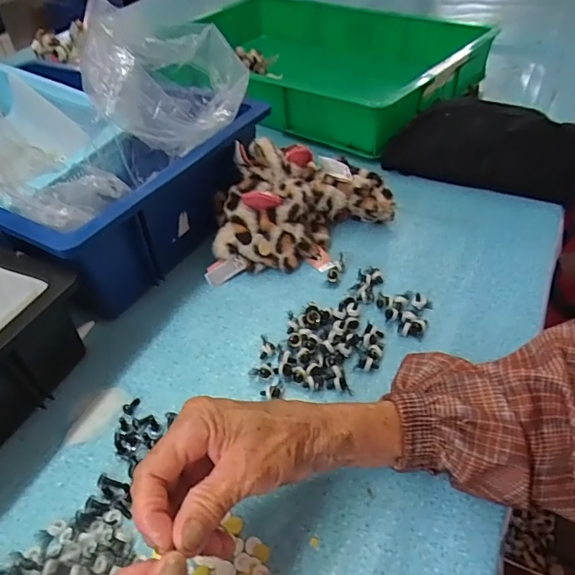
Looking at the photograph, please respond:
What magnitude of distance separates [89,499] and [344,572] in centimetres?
18.8

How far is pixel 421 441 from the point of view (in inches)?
11.07

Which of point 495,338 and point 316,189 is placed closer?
point 495,338

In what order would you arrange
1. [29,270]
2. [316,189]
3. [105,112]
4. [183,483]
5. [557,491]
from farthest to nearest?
1. [316,189]
2. [105,112]
3. [29,270]
4. [557,491]
5. [183,483]

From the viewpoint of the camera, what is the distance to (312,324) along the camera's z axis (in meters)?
0.420

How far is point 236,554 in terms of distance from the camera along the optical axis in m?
0.282

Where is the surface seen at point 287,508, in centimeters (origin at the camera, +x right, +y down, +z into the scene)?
(0.0, 15.8, 30.5)

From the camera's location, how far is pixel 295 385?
0.380m

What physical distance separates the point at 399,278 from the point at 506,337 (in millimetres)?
119

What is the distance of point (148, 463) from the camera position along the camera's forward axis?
0.763ft

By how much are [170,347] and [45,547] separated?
188 millimetres

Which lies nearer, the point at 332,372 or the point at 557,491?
the point at 557,491

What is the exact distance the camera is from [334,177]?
522mm

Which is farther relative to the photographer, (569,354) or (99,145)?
(99,145)

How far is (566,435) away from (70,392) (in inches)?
15.44

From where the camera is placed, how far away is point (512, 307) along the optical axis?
438 mm

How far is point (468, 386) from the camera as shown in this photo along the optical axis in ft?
0.969

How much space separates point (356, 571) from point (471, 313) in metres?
0.262

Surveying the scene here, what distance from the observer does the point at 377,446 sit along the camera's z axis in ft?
0.920

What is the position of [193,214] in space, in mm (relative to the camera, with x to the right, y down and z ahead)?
(-105, -80, 508)

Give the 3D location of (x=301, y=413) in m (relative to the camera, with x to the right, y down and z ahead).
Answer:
(0.008, 0.077, 0.267)

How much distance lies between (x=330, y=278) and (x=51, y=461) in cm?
30.7

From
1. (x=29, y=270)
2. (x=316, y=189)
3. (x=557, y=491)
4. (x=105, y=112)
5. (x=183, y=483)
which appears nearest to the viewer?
(x=183, y=483)
